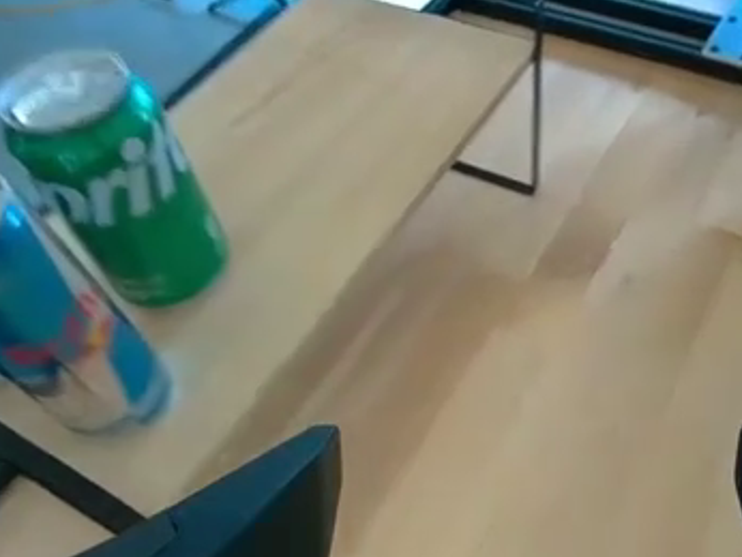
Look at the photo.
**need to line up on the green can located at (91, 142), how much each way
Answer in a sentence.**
Lining up the fingers on the green can located at (91, 142) means moving them 6.8 inches left and 1.2 inches up.

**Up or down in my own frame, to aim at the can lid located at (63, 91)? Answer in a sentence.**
To be aimed dead at the can lid located at (63, 91), I should move in my camera view up.

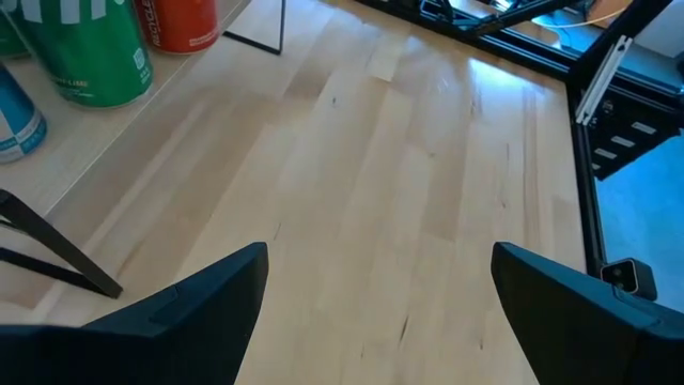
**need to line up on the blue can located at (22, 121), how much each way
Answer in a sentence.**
Lining up the fingers on the blue can located at (22, 121) means moving them 8.2 inches left and 1.0 inches up.

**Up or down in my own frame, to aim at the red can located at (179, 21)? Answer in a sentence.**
To be aimed dead at the red can located at (179, 21), I should move in my camera view up.

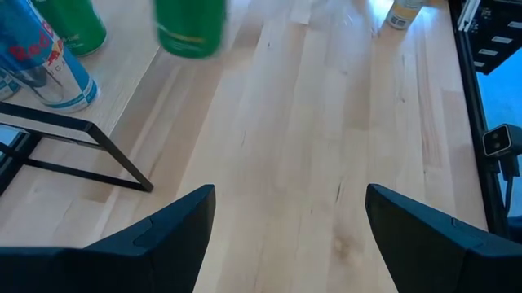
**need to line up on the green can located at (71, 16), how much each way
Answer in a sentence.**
Lining up the fingers on the green can located at (71, 16) means moving them 8.3 inches left and 3.6 inches up.

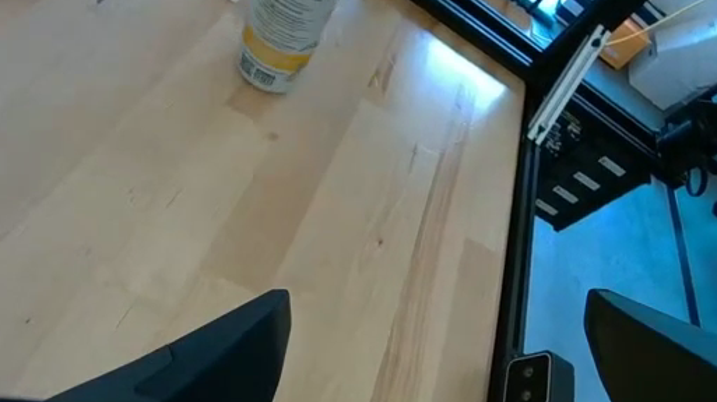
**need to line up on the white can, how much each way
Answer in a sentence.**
Lining up the fingers on the white can means moving them 3.3 inches left and 3.5 inches up.

